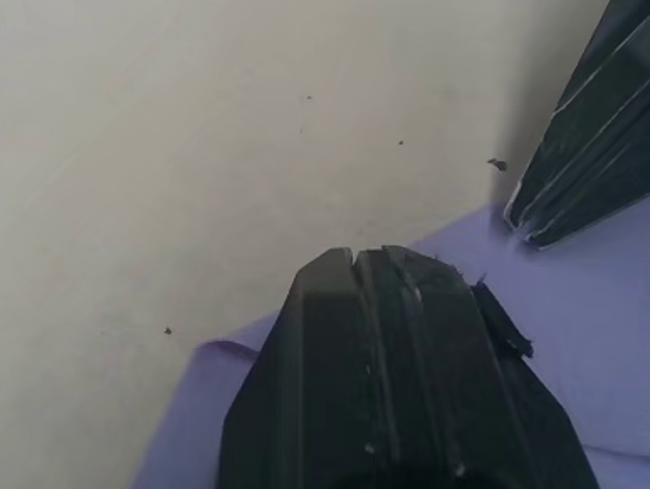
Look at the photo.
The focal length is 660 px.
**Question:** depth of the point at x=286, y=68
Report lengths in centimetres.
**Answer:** 12.5 centimetres

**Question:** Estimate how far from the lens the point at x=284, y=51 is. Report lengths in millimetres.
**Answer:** 127 millimetres

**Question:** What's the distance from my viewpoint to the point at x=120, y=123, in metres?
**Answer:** 0.120 metres

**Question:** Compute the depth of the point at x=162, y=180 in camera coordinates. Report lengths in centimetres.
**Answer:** 11.2 centimetres

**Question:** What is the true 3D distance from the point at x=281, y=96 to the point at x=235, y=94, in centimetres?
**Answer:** 0.9 centimetres

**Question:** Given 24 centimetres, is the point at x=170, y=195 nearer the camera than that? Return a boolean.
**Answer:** true

